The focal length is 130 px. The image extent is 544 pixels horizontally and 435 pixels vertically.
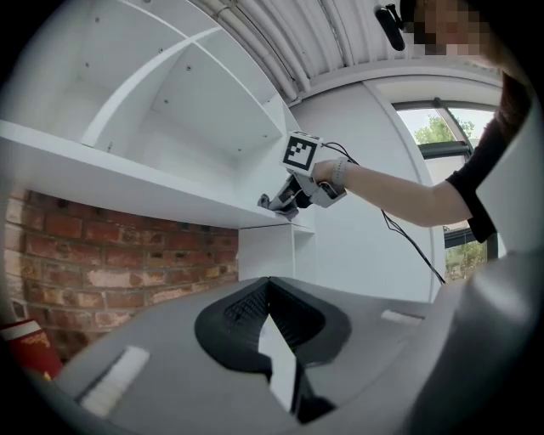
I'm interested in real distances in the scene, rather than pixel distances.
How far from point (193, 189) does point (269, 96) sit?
690 millimetres

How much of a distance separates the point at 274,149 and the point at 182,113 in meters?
0.33

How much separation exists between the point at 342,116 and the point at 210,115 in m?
1.25

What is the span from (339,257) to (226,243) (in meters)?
0.76

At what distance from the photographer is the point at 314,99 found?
1.15 meters

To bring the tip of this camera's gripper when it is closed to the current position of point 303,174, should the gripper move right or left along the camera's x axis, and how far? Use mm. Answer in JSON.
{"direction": "right", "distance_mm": 52}

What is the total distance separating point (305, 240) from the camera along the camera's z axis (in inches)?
24.09

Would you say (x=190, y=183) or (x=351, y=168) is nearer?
(x=190, y=183)

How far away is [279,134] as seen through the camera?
0.42 meters

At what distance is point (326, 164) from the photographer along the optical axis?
245 mm

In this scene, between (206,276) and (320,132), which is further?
(320,132)

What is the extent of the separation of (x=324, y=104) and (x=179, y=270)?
1807 millimetres

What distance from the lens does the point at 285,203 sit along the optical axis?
0.949ft

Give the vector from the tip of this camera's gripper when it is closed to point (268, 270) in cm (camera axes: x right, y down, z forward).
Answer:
(-1.6, 12.1, 28.0)

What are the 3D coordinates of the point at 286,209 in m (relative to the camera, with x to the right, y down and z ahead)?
(0.041, -0.017, 0.323)

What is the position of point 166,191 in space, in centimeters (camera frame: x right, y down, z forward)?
(-12.2, -2.9, 12.5)

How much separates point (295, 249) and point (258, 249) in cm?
27.0

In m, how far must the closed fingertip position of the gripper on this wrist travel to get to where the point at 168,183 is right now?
0.15

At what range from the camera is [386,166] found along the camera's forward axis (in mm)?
728

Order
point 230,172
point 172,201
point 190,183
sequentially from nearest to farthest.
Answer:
point 190,183, point 172,201, point 230,172

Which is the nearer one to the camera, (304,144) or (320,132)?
(304,144)

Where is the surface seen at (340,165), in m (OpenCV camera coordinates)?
(0.141, -0.103, 0.231)

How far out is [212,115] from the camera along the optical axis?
1.054ft

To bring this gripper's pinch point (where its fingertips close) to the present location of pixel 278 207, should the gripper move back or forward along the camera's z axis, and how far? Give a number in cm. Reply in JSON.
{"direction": "forward", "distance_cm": 19.7}

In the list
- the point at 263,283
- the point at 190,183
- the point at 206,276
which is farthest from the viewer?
the point at 206,276

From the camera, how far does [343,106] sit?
95.3 centimetres

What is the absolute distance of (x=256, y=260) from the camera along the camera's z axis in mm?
425
